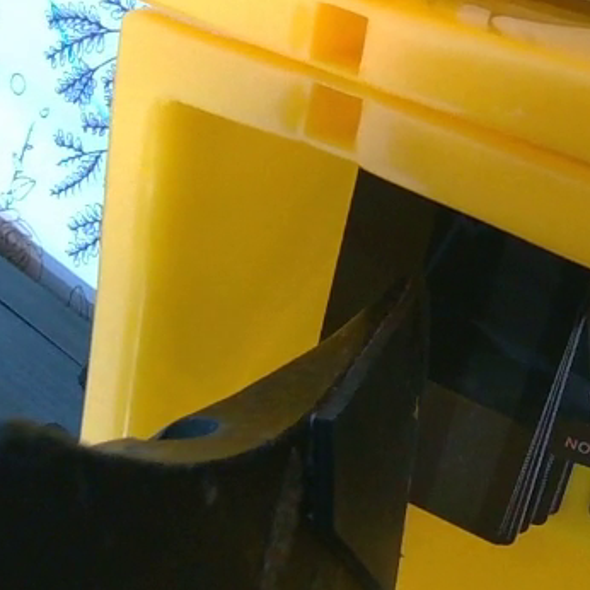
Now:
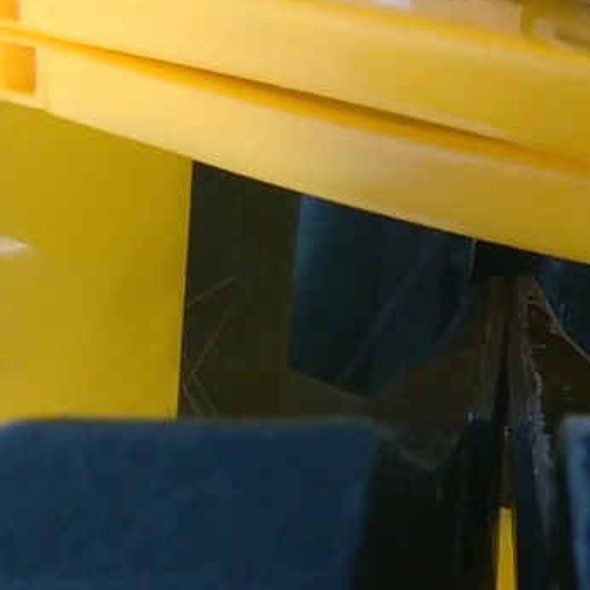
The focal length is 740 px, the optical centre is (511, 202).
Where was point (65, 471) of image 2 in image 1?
on the gripper
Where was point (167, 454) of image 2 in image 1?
on the gripper
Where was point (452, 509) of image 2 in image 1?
on the gripper
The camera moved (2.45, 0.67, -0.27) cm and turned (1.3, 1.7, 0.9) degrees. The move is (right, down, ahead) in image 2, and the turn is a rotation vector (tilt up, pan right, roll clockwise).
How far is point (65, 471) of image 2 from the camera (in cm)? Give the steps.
In image 1: it moves with the camera, so can't triangulate
Depth ≈ 3.2 cm
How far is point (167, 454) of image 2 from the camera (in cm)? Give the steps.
In image 1: it moves with the camera, so can't triangulate
Depth ≈ 3.3 cm
